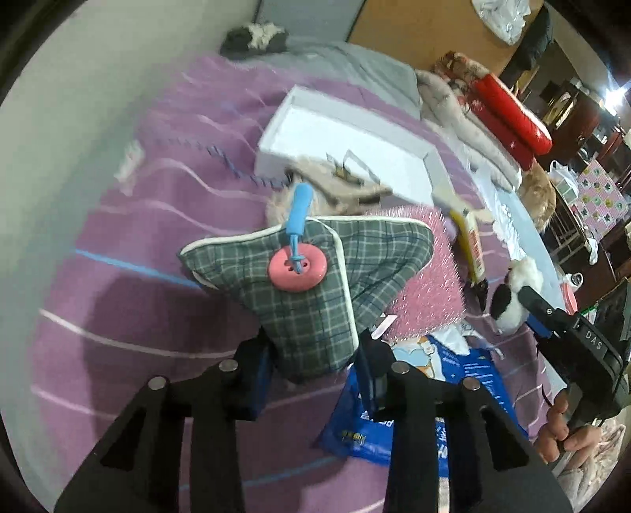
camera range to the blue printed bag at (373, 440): 11.1 cm
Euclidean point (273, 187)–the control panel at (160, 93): control panel not visible
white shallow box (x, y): (276, 154)
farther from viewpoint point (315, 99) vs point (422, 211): point (315, 99)
